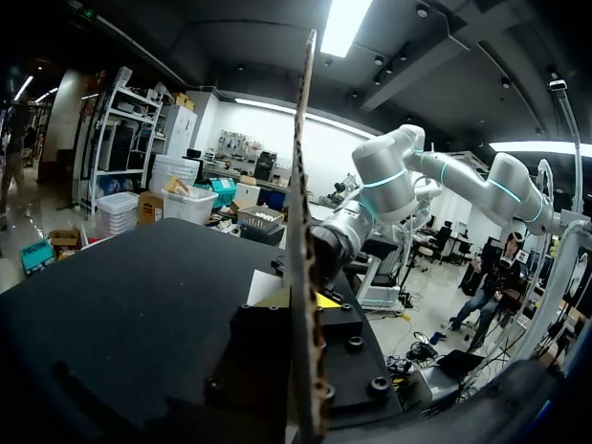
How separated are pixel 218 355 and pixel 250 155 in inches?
195.33

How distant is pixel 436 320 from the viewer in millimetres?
1730

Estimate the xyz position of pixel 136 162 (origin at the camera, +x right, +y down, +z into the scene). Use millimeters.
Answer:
(-2773, -1004, 2574)

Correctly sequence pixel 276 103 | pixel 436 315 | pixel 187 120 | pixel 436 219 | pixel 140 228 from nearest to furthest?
pixel 140 228, pixel 436 315, pixel 187 120, pixel 276 103, pixel 436 219

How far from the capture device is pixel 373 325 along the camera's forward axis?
60.12 inches

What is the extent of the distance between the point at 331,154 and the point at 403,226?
141.31 inches

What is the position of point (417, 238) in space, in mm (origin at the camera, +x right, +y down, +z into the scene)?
(1383, 201, 2004)

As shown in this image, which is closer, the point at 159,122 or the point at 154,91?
the point at 154,91

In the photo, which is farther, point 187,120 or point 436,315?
point 187,120

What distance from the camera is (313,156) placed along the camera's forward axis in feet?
15.835

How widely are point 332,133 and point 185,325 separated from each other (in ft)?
17.221

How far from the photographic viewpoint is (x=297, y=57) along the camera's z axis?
2.923m

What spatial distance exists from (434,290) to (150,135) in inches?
217.33

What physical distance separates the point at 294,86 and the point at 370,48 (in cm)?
228.9

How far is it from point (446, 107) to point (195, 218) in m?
4.595

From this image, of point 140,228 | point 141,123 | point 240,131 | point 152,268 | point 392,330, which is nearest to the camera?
point 152,268

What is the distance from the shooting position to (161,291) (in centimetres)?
29.9

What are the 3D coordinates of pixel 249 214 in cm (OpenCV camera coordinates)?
(-29.8, -4.5, 126.0)

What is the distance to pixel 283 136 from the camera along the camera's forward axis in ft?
15.460

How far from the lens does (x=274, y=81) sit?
3.892m

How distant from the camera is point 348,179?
2.194 metres

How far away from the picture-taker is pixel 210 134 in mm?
4592

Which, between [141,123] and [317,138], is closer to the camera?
[141,123]
